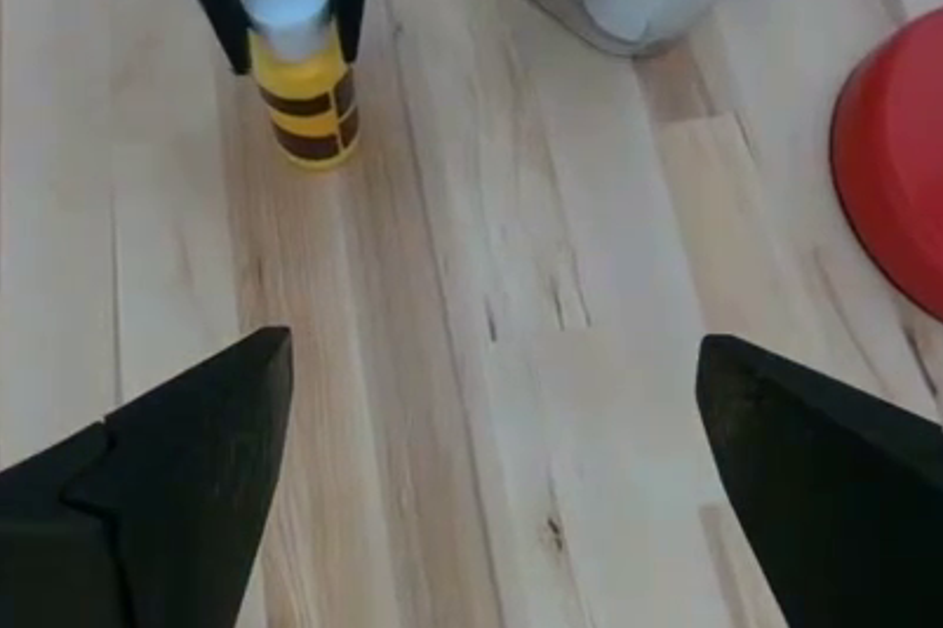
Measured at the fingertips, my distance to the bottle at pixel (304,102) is 16 cm.
